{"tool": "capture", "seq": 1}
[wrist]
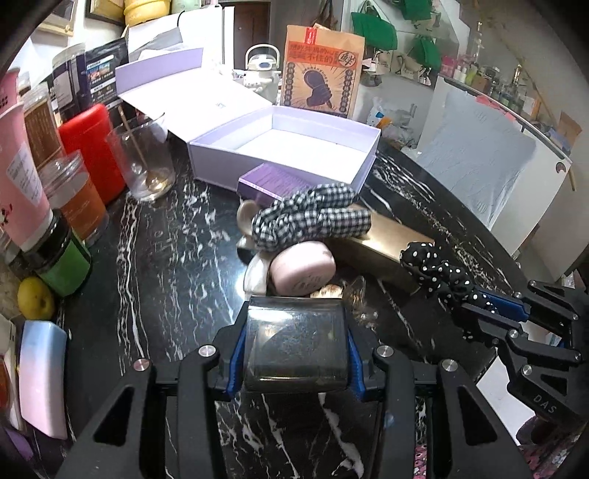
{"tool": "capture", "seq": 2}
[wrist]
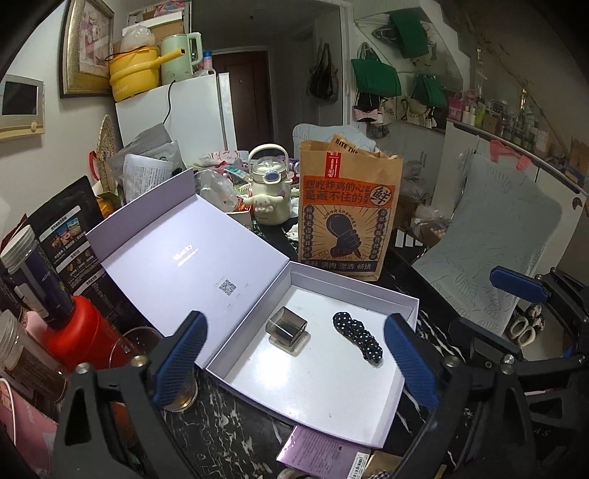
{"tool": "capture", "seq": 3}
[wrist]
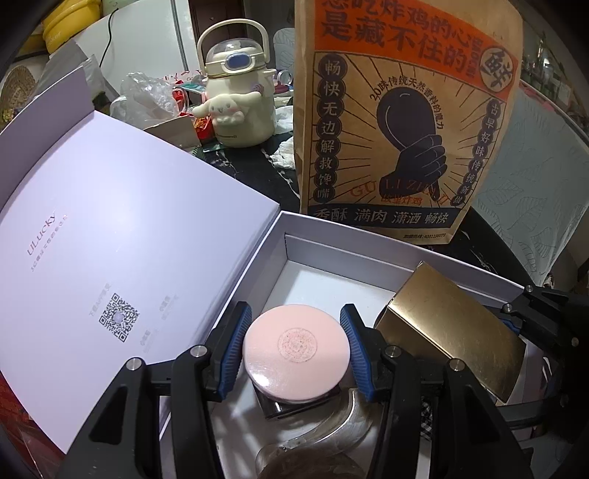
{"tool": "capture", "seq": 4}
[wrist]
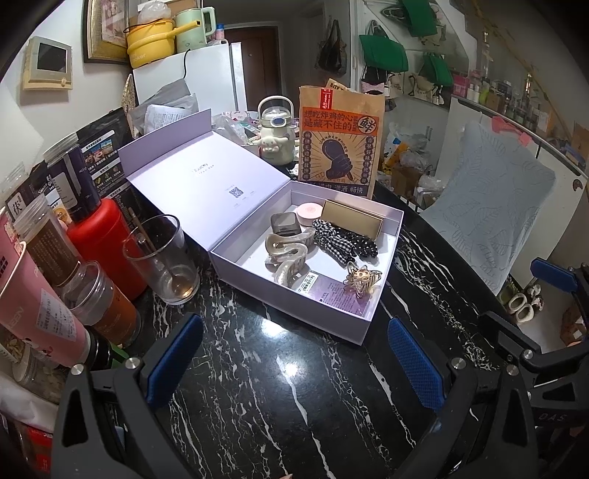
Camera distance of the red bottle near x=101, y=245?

around 0.222 m

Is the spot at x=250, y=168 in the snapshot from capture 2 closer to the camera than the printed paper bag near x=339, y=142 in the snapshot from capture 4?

no

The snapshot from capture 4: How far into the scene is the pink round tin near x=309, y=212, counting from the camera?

around 0.401 m

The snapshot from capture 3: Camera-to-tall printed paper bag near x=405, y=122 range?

around 0.105 m

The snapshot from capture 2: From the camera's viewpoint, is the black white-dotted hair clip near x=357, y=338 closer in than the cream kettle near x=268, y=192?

yes

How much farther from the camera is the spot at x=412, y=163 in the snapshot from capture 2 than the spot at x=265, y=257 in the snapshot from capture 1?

1.716 m

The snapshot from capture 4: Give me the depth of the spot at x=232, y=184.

around 0.365 m

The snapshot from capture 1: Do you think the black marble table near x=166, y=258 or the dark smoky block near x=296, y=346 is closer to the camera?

the dark smoky block

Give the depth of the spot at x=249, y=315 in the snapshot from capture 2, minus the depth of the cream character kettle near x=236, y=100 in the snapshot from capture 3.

0.074 m

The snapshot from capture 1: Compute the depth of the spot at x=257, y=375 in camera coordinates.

around 0.079 m

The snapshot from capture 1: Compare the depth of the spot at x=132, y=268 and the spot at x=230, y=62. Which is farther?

the spot at x=230, y=62

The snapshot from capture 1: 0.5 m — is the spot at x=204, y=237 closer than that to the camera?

yes

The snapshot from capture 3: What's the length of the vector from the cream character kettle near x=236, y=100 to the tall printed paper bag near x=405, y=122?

around 0.206 m

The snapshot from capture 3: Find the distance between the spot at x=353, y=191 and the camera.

around 0.148 m

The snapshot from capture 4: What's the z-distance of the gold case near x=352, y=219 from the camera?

around 0.352 m

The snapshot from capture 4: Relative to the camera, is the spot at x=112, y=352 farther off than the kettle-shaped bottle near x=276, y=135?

no

